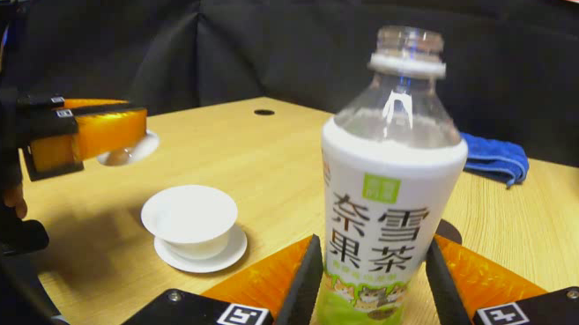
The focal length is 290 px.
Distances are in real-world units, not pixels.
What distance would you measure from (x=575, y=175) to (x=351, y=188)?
551 millimetres

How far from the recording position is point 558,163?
0.37 meters

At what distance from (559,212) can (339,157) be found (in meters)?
0.41

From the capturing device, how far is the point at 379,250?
10.7 cm

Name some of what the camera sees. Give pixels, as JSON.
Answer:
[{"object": "teacup", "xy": [192, 220]}, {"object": "lid", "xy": [130, 150]}, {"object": "uncapped water bottle", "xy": [391, 164]}]

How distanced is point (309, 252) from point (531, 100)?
0.50 m

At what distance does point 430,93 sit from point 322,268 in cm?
11.6

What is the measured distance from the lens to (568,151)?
0.34 m

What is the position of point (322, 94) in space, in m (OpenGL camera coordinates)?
(0.079, 0.187, -0.664)

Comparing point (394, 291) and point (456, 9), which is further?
point (456, 9)

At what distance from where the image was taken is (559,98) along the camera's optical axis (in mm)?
313

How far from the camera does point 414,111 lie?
8.6cm

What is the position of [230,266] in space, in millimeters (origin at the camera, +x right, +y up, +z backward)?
(-62, -113, -252)

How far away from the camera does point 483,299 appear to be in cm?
7.5

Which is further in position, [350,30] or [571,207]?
[350,30]

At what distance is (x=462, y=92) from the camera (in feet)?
1.45

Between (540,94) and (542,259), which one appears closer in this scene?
(542,259)

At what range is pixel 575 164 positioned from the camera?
34.1 cm
